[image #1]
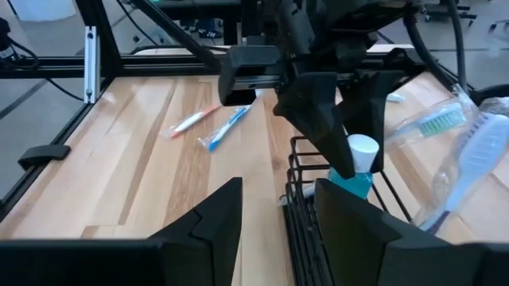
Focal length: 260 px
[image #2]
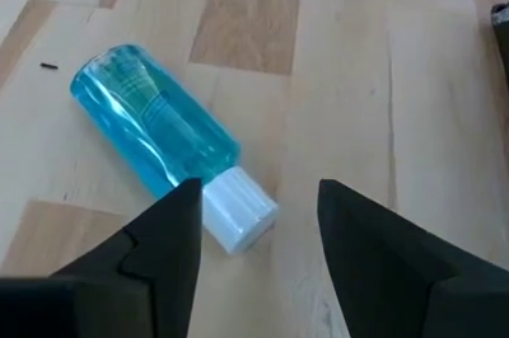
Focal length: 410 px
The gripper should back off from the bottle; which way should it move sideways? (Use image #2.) right
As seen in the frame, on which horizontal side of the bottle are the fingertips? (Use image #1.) left
